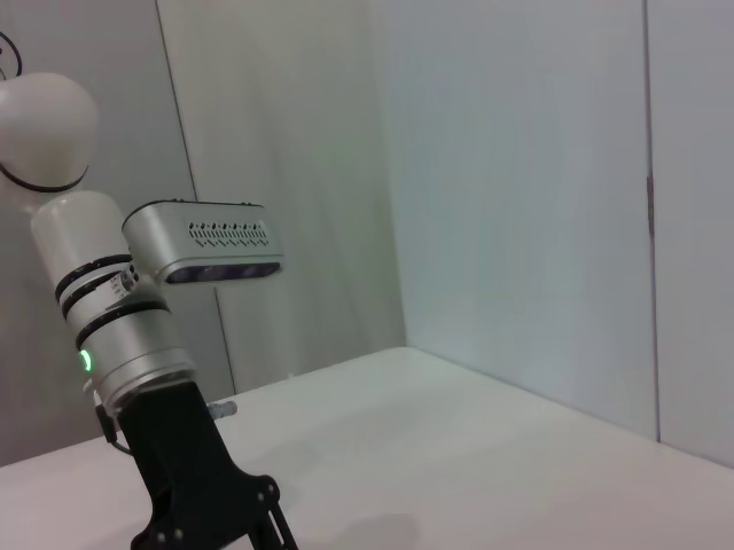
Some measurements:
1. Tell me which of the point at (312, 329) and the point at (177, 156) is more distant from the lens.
point at (177, 156)
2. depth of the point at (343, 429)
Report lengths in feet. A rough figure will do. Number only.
2
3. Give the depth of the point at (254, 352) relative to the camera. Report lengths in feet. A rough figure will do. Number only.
6
